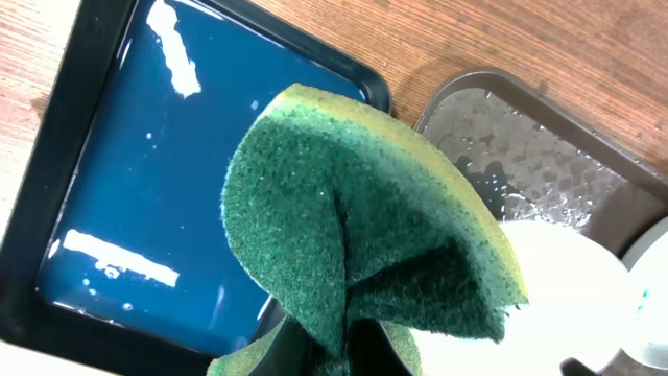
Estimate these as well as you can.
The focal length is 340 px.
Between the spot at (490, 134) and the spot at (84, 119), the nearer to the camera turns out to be the spot at (84, 119).
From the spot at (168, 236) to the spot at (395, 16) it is 23.7 centimetres.
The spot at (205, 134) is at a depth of 24.6 centimetres.
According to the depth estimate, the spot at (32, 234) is 23.1 centimetres from the camera.
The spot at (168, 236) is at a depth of 26.1 centimetres.
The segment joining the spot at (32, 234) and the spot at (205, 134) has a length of 13.5 centimetres.
